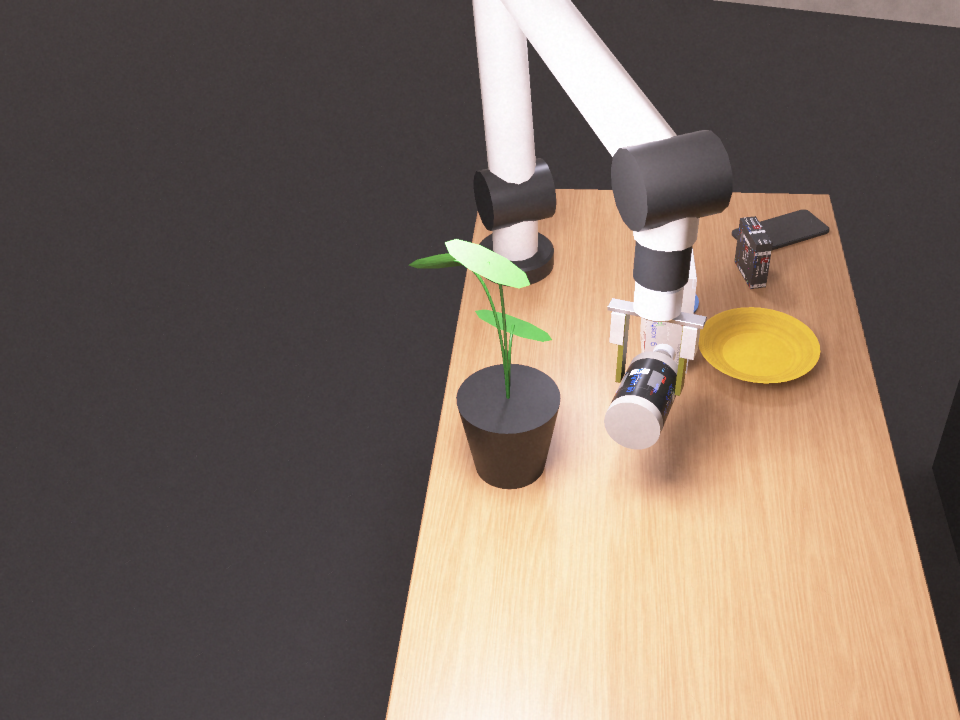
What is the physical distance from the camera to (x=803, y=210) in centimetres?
195.6

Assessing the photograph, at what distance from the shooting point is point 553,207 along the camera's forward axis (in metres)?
1.771

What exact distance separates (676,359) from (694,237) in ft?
1.212

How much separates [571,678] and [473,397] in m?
0.374

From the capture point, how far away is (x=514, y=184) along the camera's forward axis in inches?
68.50

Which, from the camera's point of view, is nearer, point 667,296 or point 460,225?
point 667,296

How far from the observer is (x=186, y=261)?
3.104 metres

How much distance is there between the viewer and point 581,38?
1393mm

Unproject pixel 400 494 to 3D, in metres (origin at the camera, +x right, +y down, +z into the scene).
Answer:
(-0.168, 0.284, 2.414)

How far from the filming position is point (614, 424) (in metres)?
1.387

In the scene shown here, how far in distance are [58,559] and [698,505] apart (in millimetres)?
1433

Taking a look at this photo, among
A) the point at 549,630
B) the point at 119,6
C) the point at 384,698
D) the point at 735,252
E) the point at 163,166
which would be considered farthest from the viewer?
the point at 119,6

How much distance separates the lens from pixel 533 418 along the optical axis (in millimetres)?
1420

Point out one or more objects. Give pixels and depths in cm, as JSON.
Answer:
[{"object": "plate", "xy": [759, 345], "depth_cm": 169.2}, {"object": "box", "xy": [753, 252], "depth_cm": 176.6}]

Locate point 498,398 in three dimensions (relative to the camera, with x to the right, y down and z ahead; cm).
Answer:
(2.3, 4.9, 145.0)

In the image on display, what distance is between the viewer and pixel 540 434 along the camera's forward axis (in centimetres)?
142.4

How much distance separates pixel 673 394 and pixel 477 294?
0.493m
